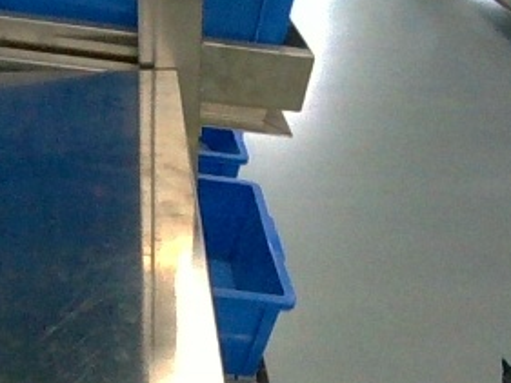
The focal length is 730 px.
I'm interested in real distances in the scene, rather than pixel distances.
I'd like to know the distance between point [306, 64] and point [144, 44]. about 19.2 cm
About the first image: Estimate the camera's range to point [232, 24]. about 82.8 cm
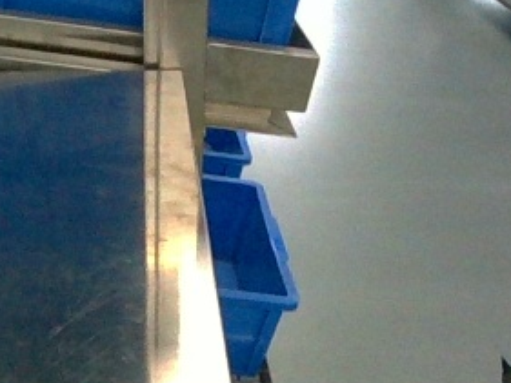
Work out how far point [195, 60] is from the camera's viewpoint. about 74.9 cm
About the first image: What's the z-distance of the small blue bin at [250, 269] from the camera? about 128.8 cm
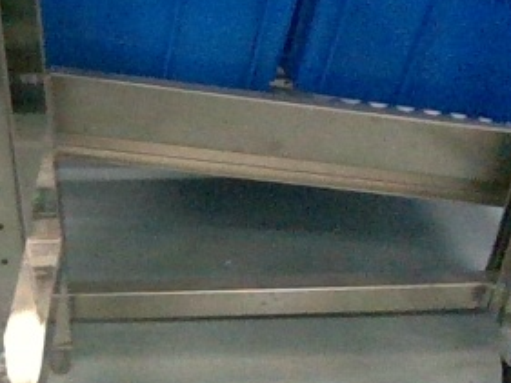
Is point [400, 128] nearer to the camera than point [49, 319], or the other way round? point [49, 319]
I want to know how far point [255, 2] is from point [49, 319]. about 41.7 cm
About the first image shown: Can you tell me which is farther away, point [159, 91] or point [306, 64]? point [306, 64]
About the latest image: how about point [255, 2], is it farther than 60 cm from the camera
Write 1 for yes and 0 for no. 1
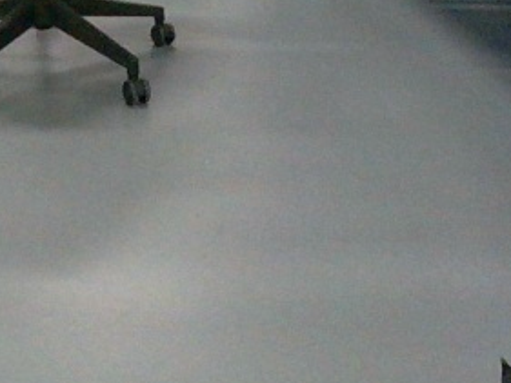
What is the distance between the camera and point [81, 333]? about 93.9 cm
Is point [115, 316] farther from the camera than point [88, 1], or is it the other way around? point [88, 1]
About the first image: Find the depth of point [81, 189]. about 53.9 cm
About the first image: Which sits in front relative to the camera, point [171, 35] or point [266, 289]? point [171, 35]
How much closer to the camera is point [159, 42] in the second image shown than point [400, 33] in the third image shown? 14.9 cm
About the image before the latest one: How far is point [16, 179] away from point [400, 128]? about 44.6 cm
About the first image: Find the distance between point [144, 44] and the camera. about 73.6 cm
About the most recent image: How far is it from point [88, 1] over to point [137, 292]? about 98.7 cm
